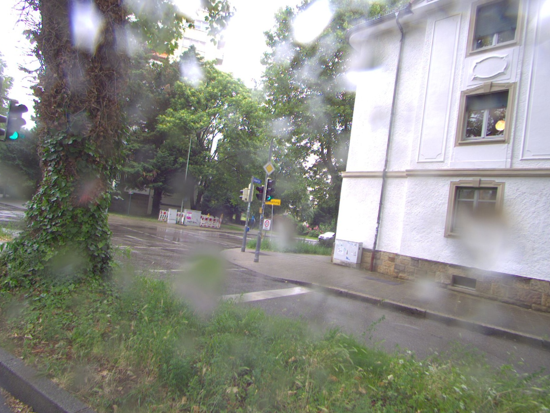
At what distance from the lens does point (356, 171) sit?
14797 millimetres

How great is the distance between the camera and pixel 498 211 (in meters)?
10.7

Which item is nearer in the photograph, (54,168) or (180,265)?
(180,265)

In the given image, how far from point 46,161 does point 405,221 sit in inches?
1359

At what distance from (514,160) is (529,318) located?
4.64 metres

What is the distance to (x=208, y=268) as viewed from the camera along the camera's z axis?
9932mm

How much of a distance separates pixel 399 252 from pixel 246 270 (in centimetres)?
599

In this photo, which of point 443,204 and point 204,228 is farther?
point 204,228

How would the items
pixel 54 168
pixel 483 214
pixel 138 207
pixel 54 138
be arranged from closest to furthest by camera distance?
pixel 483 214, pixel 54 138, pixel 54 168, pixel 138 207

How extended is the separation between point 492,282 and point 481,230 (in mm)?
1658

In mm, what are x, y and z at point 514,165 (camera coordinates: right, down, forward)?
(7191, -1183, 10569)

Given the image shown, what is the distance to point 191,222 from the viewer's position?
3289 cm

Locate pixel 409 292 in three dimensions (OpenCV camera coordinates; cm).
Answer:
(392, 240, 1001)

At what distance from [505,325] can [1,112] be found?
11315mm

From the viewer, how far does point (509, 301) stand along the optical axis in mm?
10124

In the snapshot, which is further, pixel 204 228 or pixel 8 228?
pixel 204 228

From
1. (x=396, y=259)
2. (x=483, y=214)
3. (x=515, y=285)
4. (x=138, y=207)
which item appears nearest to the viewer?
(x=515, y=285)

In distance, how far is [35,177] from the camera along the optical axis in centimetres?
3678

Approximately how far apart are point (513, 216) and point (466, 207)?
161cm

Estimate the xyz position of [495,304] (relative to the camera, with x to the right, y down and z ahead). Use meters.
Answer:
(6.26, 2.70, 9.86)

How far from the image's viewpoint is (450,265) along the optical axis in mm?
11410

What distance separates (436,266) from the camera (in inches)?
460

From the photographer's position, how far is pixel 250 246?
1956cm
